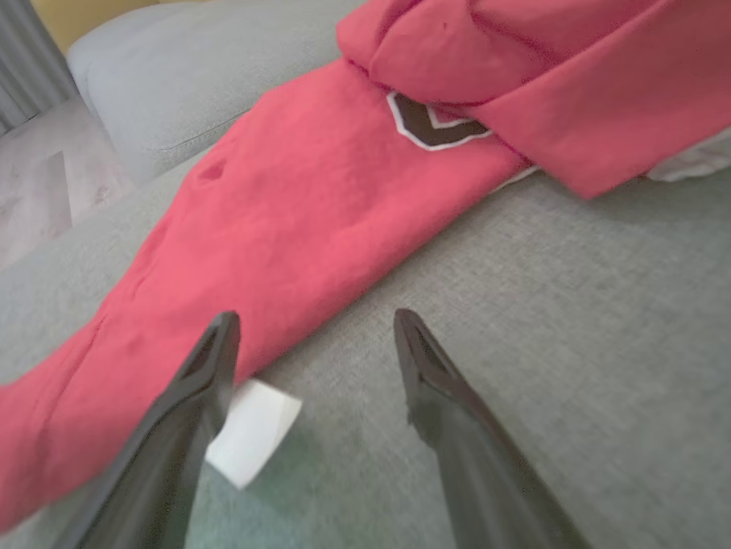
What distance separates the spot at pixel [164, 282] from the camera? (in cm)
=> roughly 12.9 cm
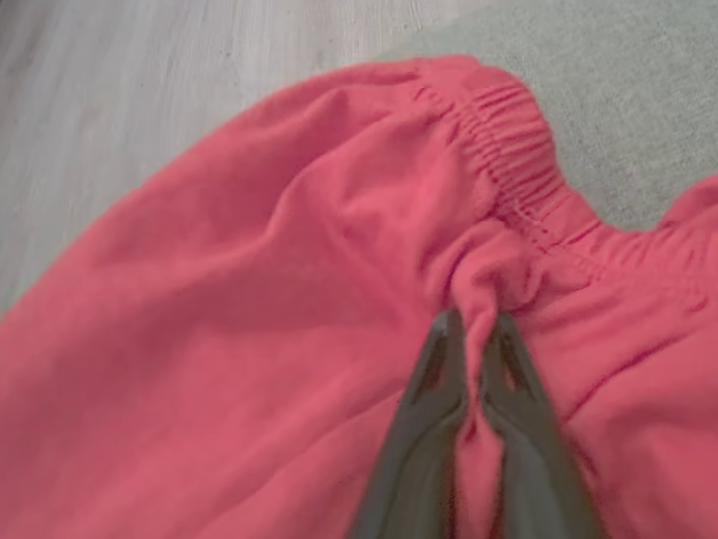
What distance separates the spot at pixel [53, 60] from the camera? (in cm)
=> roughly 159.6 cm
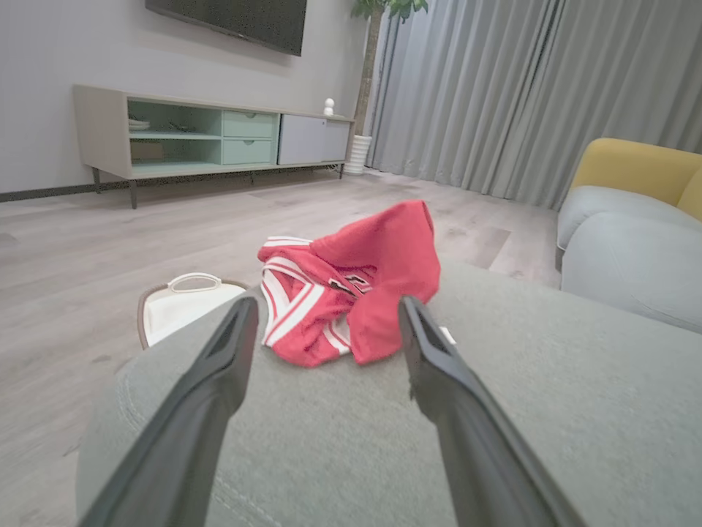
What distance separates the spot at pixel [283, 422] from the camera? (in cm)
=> roughly 23.5 cm
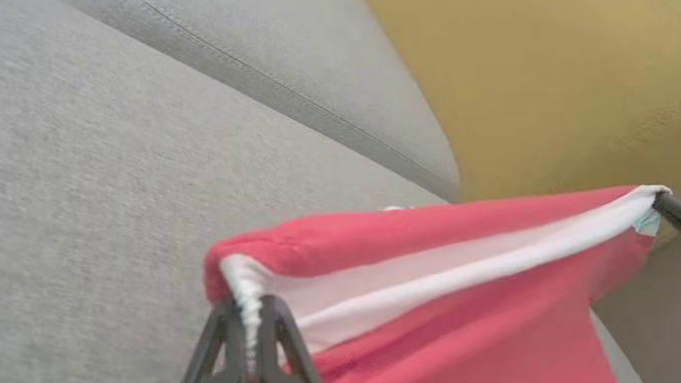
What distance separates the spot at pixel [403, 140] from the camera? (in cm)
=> roughly 66.2 cm
